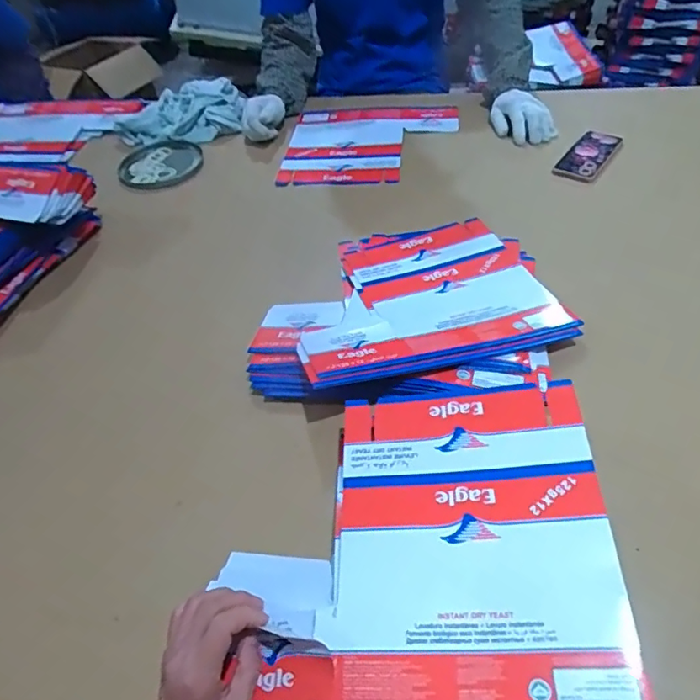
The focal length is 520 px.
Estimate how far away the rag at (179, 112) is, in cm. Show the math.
Opposite edges: (118, 121), (243, 108)
True size parallel to the image plane ≈ 27.6 cm
Apparent size = √((243 − 118)² + (121 − 108)²) = 126 px
Distance from the camera = focal length × true size / apparent size = 520 × 27.6 / 126 = 113.9 cm
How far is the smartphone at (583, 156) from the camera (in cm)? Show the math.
Opposite edges: (552, 172), (622, 139)
True size parallel to the image plane ≈ 14.1 cm
Apparent size = √((622 − 552)² + (172 − 139)²) = 77 px
Distance from the camera = focal length × true size / apparent size = 520 × 14.1 / 77 = 95.2 cm
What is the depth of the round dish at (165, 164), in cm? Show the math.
Opposite edges: (118, 174), (203, 157)
True size parallel to the image plane ≈ 17.9 cm
Apparent size = √((203 − 118)² + (174 − 157)²) = 87 px
Distance from the camera = focal length × true size / apparent size = 520 × 17.9 / 87 = 107.0 cm
